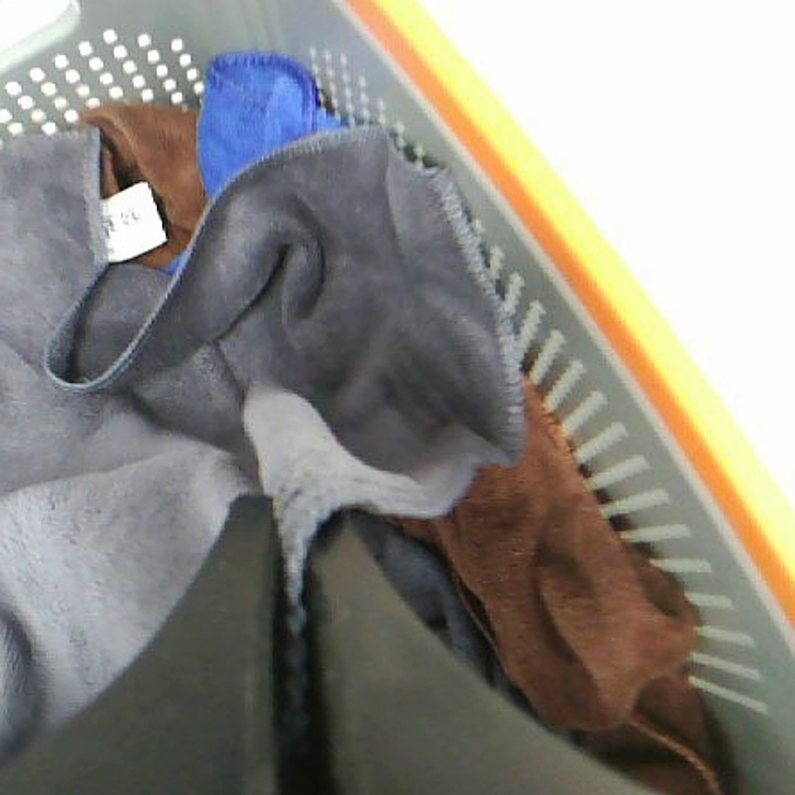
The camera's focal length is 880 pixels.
How far is it from the blue cloth at (x=257, y=109) over to the brown cloth at (x=569, y=601)?
about 8.0 inches

Ignore everything else; how wide is the small white tag?
about 1.0 inches

Which is nearer in depth, the small white tag or the brown cloth at (x=569, y=601)?
the brown cloth

How far does the camera sit from the towel?
about 13.8 inches

how far is it the small white tag at (x=127, y=223) to the towel at (x=72, y=457)
about 3.8 inches

